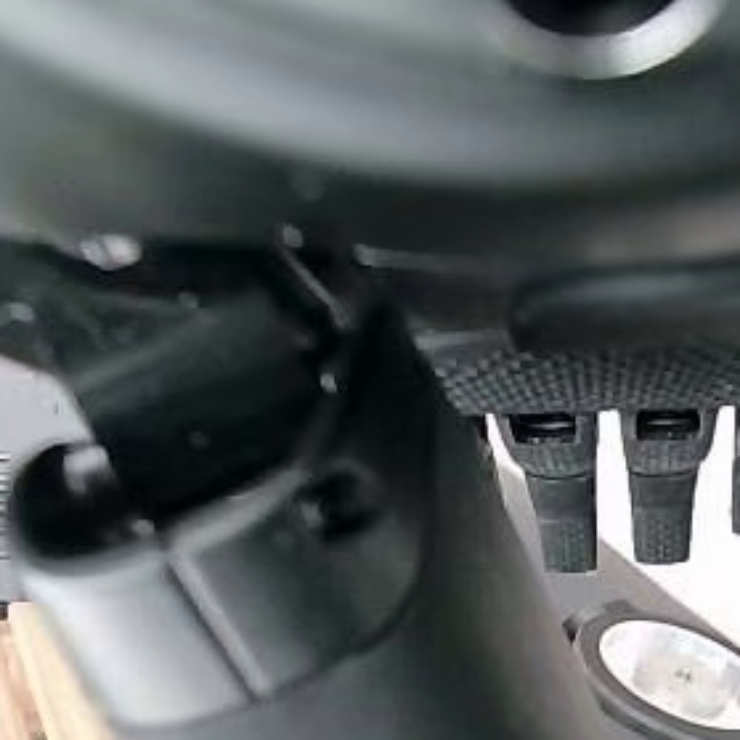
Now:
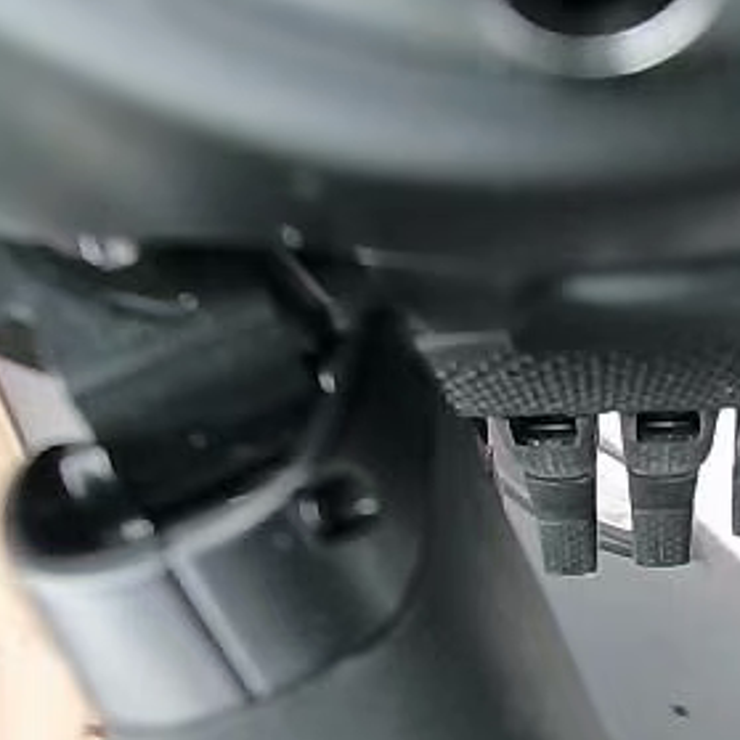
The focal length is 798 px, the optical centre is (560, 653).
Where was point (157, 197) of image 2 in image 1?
on the gripper
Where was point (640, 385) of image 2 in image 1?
on the gripper
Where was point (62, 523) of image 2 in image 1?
on the gripper
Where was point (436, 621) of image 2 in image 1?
on the gripper
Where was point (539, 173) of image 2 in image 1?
on the gripper
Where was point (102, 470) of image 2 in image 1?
on the gripper
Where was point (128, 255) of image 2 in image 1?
on the gripper
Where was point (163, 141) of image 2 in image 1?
on the gripper
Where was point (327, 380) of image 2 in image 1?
on the gripper
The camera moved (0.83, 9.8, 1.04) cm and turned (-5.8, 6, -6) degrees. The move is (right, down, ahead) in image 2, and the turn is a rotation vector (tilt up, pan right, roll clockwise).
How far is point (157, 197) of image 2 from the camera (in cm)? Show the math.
In image 1: it moves with the camera, so can't triangulate
Depth by eye ≈ 4.7 cm
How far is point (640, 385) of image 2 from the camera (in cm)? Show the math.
In image 1: it moves with the camera, so can't triangulate
Depth by eye ≈ 8.0 cm
